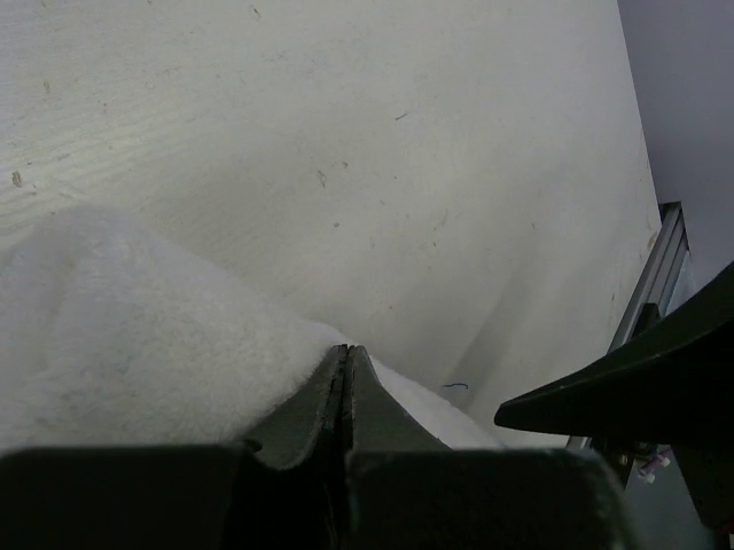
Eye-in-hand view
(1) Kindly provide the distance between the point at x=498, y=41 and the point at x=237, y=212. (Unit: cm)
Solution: Approx. 22.5 centimetres
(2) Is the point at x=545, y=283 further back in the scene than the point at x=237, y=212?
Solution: Yes
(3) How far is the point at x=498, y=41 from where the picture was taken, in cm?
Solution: Approx. 28.8 centimetres
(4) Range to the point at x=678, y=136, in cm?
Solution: Approx. 54.4 centimetres
